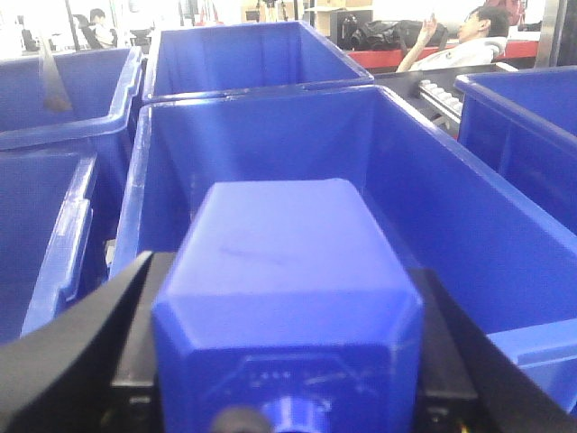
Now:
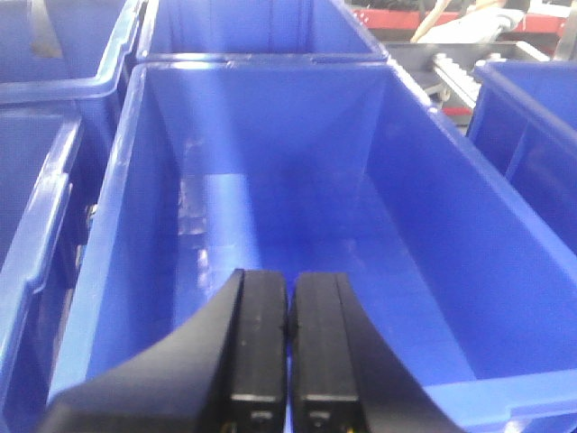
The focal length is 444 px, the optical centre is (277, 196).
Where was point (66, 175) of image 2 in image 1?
[87, 201]
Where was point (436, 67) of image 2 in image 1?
[422, 92]
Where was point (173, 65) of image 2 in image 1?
[177, 103]
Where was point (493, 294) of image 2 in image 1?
[497, 278]
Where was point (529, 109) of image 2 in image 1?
[510, 111]
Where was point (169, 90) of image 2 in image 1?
[174, 126]
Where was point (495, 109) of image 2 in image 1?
[479, 116]
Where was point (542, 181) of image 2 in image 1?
[532, 176]
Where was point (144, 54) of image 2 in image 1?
[149, 96]
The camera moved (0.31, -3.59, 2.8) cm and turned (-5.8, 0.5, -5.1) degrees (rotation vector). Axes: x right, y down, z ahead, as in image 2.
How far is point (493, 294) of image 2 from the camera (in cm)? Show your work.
In image 1: (497, 278)
Lens distortion: small
Without the rotation = (497, 278) rotated by (5.8, -0.5, 5.1) degrees = (483, 251)
Parallax in y = 251 - 294 = -43 px
Pixels from centre = 251 - 196 = 55 px
Depth = (focal length * move down - pixels from centre * move ahead) / parallax = (444 * (-3.59) - 55 * 2.8) / (-43) = (-1593.96 - 154) / (-43) = -1747.96 / (-43) = 40.7 cm
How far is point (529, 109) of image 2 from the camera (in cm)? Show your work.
In image 1: (510, 111)
Lens distortion: small
Without the rotation = (510, 111) rotated by (5.8, -0.5, 5.1) degrees = (519, 85)
Parallax in y = 85 - 109 = -24 px
Pixels from centre = 85 - 196 = -111 px
Depth = (focal length * move down - pixels from centre * move ahead) / parallax = (444 * (-3.59) - (-111) * 2.8) / (-24) = (-1593.96 - (-310.8)) / (-24) = -1283.16 / (-24) = 53.5 cm
